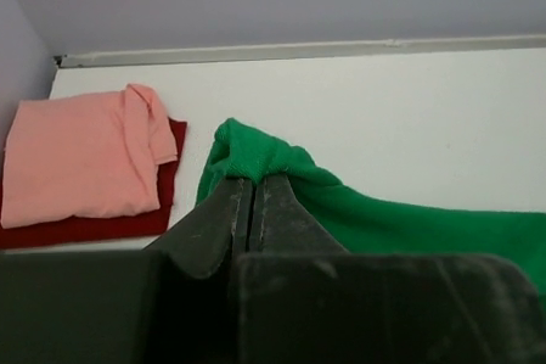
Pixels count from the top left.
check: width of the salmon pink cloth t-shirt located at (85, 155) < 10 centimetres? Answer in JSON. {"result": false}
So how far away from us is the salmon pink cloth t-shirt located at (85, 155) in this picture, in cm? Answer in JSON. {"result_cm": 67.5}
